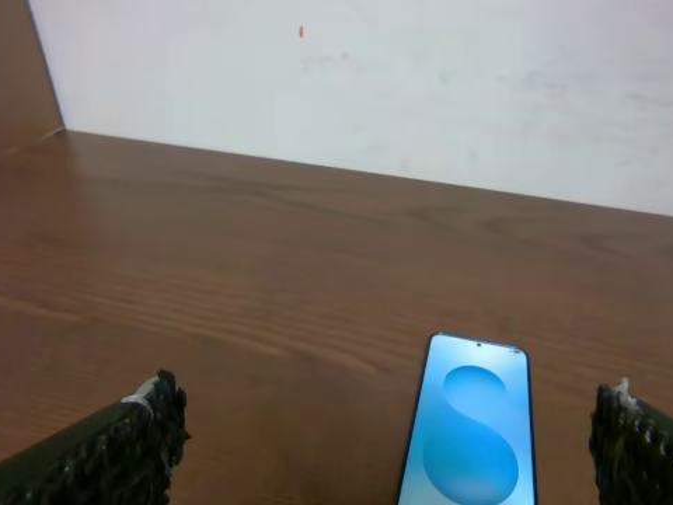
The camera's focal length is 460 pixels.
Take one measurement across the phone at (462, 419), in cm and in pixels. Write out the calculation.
Real size ≈ 7.6 cm
Endpoints: (412, 419), (532, 419)
Size in the image = 532 - 412 = 120 px
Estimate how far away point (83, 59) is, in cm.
59.3
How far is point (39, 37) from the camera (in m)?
0.58
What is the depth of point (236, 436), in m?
0.27
